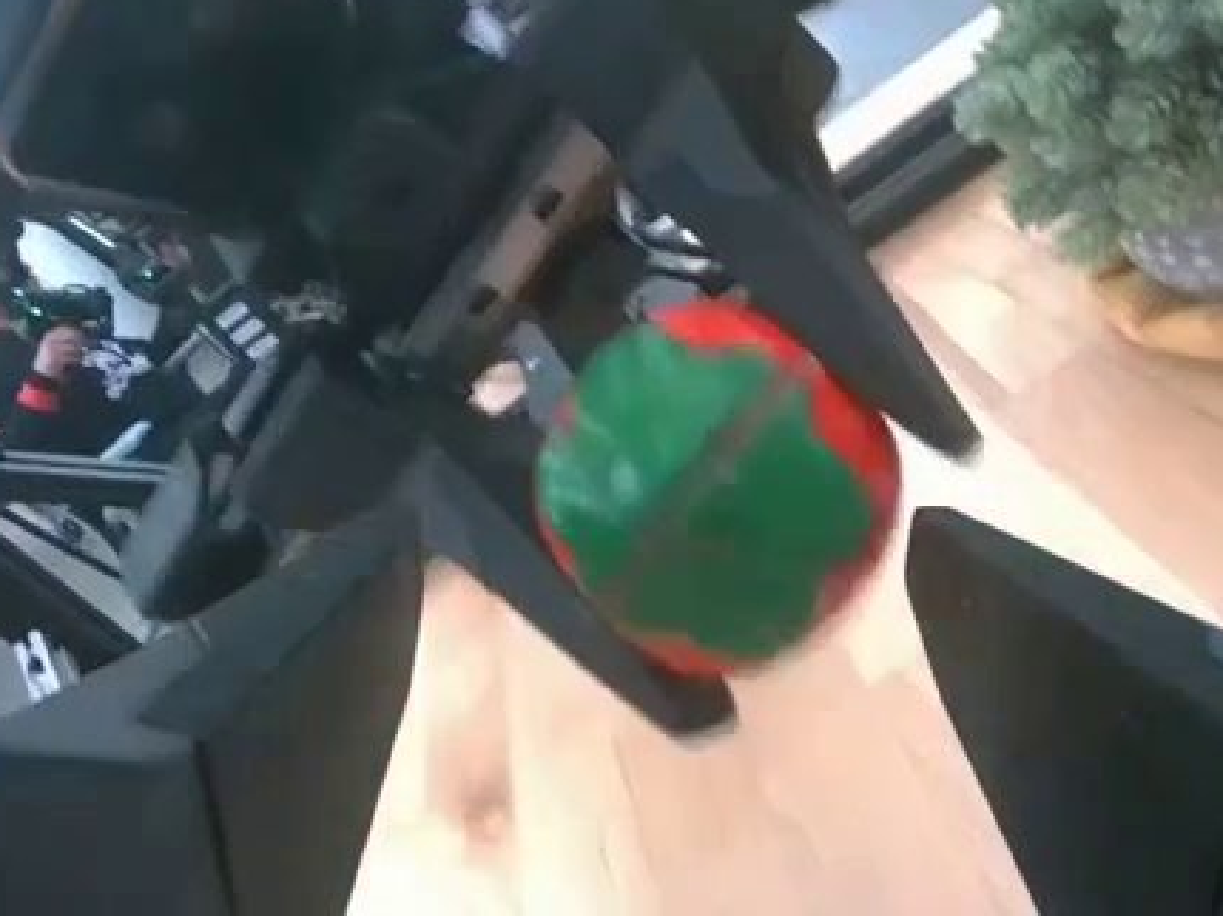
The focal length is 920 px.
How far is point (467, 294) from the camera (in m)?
0.157
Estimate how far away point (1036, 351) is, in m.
0.371
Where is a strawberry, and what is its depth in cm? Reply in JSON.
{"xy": [718, 479], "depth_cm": 10.0}
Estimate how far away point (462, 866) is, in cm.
35.2
